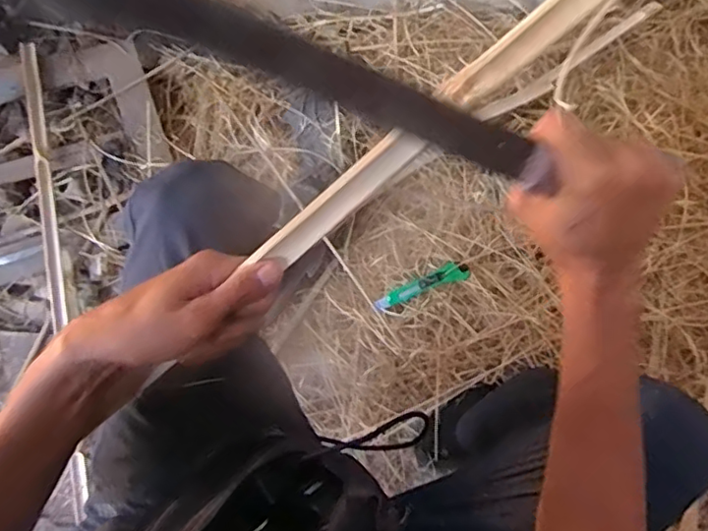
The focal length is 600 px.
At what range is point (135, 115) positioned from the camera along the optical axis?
1.148m

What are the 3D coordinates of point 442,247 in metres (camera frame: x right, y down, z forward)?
(0.150, -0.031, 1.020)

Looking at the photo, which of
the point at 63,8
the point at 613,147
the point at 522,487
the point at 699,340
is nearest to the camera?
the point at 613,147

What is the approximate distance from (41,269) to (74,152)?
230 millimetres

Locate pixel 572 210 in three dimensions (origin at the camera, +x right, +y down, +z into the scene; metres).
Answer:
(0.143, -0.036, 0.394)

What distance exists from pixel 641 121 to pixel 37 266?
3.532 ft

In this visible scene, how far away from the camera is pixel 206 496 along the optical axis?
22.42 inches

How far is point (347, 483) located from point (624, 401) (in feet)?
0.775

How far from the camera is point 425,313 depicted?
3.235 ft

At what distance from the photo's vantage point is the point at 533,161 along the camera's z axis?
1.300 ft

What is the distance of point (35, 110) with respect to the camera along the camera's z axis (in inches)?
44.39

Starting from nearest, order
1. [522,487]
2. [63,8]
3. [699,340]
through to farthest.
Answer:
[522,487], [699,340], [63,8]

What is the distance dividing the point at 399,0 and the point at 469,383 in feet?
2.373

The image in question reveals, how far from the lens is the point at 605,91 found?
41.84 inches

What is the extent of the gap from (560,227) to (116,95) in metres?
1.007

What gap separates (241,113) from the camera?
45.66 inches

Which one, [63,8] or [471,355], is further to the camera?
[63,8]

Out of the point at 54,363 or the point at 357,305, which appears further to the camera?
the point at 357,305

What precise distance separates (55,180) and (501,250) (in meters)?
0.828

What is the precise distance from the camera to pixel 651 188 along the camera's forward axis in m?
0.388

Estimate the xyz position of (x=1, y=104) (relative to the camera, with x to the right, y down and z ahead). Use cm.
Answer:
(-67.2, -30.7, 115.0)

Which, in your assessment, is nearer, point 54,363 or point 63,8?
point 54,363

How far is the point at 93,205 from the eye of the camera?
3.673 ft
